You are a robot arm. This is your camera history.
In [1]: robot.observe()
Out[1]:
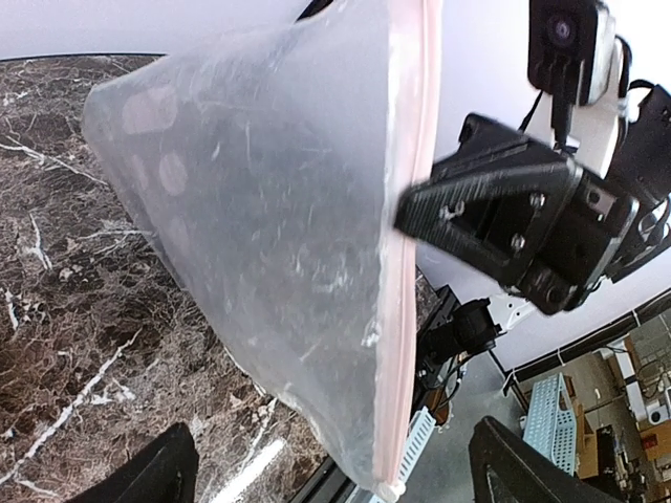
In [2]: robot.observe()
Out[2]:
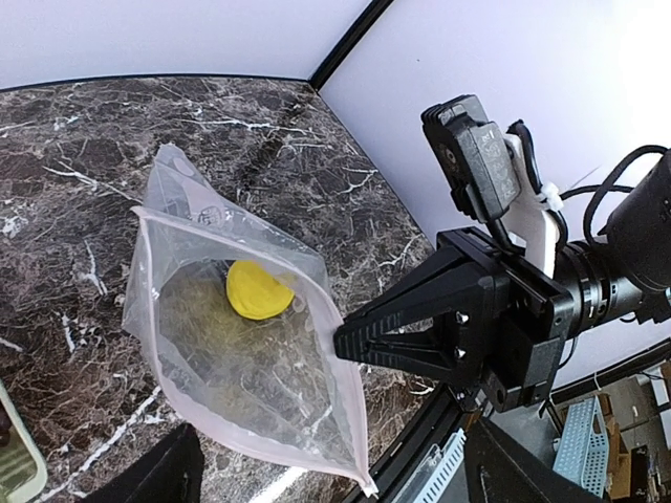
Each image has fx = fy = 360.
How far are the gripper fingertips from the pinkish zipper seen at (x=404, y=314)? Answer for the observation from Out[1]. 65 mm
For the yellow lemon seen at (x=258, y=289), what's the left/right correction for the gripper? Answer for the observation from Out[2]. left 79 mm
